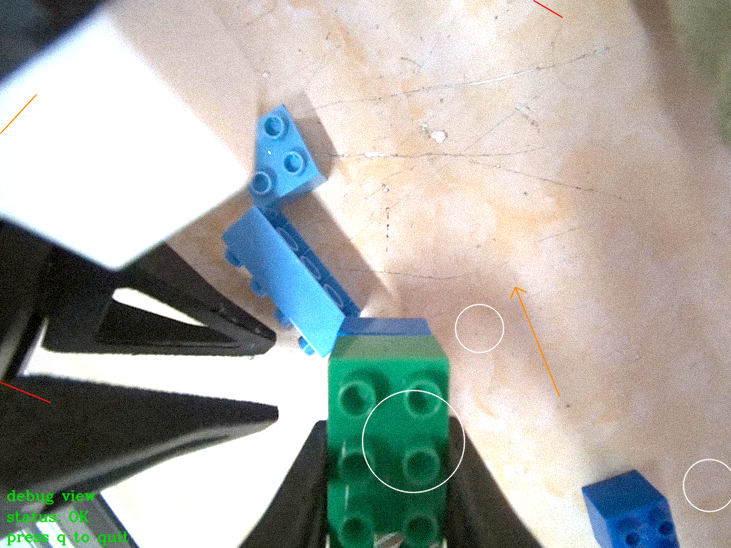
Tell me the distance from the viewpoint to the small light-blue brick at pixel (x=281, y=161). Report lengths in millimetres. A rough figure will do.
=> 135 mm.
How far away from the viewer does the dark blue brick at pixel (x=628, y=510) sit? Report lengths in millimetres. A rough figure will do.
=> 145 mm.
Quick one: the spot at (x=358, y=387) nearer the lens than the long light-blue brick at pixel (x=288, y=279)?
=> Yes.
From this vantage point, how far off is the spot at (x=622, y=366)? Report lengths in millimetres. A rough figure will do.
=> 156 mm.
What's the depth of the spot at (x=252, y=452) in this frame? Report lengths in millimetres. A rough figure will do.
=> 175 mm.
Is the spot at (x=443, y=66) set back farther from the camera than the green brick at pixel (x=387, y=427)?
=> Yes.
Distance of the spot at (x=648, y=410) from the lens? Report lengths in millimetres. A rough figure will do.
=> 158 mm.
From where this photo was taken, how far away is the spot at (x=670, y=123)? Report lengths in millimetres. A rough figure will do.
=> 142 mm.
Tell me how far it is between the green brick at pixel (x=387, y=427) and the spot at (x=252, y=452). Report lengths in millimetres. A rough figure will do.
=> 127 mm.
